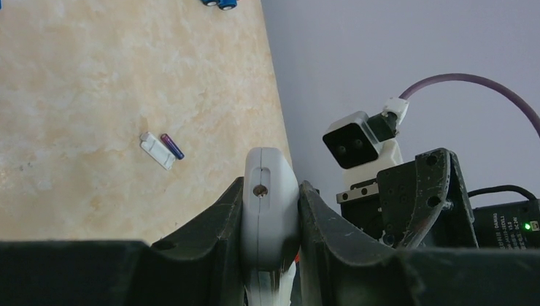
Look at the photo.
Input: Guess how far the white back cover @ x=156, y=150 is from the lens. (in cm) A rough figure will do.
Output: 41 centimeters
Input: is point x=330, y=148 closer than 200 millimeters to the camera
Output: no
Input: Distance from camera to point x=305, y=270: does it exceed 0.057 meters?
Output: yes
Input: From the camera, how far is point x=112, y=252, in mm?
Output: 34 millimeters
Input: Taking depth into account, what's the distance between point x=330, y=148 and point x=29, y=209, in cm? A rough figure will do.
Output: 27 centimeters
